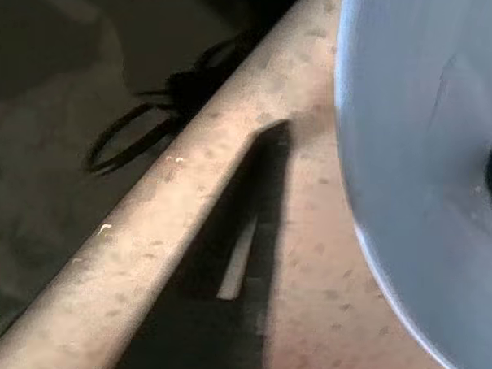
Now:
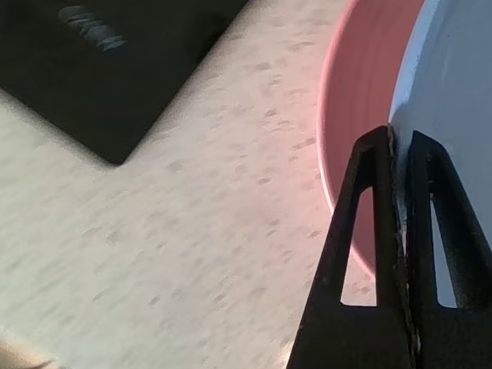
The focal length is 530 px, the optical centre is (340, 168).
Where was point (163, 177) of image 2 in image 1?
out of view
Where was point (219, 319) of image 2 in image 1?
out of view
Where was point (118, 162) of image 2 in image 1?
out of view
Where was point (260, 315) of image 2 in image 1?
out of view
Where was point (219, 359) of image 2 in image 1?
out of view
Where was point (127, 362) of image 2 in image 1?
out of view
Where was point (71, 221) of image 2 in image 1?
out of view
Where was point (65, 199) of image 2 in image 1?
out of view
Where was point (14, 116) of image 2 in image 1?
out of view
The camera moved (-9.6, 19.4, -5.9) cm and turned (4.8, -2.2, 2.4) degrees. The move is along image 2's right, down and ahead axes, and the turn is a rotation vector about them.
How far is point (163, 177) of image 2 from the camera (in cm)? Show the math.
In image 1: out of view, so can't triangulate
Depth by eye: about 22.7 cm
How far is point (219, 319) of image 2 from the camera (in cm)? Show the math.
In image 1: out of view, so can't triangulate
Depth by eye: about 25.3 cm
